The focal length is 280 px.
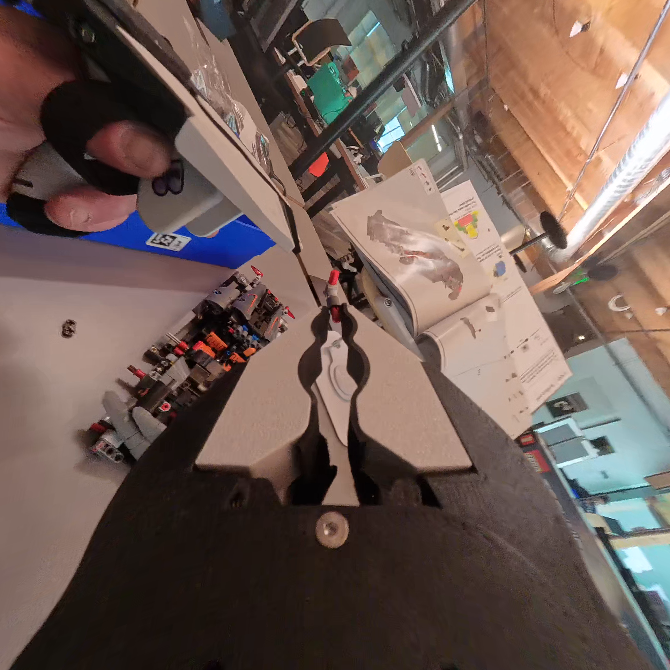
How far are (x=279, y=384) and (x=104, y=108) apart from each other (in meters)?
0.132

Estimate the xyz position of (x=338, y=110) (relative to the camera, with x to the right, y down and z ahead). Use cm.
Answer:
(3.5, -213.2, 267.3)

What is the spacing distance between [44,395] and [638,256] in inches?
253.66

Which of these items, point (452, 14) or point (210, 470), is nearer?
point (210, 470)

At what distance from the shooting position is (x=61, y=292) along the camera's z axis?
0.253 metres

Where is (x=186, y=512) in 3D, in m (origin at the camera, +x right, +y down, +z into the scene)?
(-0.029, 0.035, 0.055)

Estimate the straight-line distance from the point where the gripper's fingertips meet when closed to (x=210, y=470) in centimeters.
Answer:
10.4

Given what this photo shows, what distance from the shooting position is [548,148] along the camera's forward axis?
187.69 inches

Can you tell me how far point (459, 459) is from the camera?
0.065 metres

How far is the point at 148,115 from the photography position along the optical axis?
0.115 m

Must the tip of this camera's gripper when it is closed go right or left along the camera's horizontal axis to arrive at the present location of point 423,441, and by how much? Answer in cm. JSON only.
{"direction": "right", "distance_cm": 2.1}

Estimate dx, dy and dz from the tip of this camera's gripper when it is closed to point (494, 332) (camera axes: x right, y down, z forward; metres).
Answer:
(0.273, 0.011, 0.331)

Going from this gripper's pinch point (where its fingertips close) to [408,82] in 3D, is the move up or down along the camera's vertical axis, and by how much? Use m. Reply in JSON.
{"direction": "up", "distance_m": 1.661}

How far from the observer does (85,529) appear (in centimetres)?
19.8

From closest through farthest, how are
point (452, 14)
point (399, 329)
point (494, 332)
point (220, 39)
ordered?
point (399, 329), point (494, 332), point (452, 14), point (220, 39)

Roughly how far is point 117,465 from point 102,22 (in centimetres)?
26.8

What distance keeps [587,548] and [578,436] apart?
162.1cm

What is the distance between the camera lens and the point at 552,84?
12.519 ft

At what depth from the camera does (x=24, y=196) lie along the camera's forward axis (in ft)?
0.496

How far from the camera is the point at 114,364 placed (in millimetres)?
261

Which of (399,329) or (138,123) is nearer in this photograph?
(138,123)

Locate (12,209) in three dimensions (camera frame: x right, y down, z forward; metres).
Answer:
(-0.174, -0.068, 0.152)

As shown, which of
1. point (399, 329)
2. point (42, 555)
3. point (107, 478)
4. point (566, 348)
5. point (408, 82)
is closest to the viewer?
point (42, 555)

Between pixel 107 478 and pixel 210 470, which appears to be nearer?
pixel 210 470

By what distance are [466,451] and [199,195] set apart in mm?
153

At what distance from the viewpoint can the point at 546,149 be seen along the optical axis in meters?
4.796
